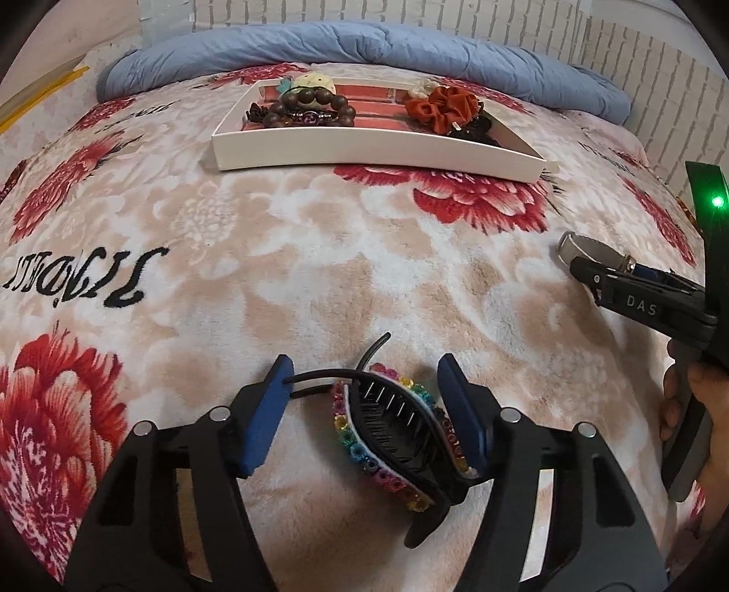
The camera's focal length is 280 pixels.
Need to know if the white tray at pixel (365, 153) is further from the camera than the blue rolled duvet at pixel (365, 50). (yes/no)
no
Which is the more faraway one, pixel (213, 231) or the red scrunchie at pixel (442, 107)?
the red scrunchie at pixel (442, 107)
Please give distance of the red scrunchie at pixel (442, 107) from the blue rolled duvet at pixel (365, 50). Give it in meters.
around 0.530 m
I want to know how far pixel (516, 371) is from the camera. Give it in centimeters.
around 12.7 cm
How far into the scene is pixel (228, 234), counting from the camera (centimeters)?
around 16.8 cm
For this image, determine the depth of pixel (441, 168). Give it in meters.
around 0.239 m
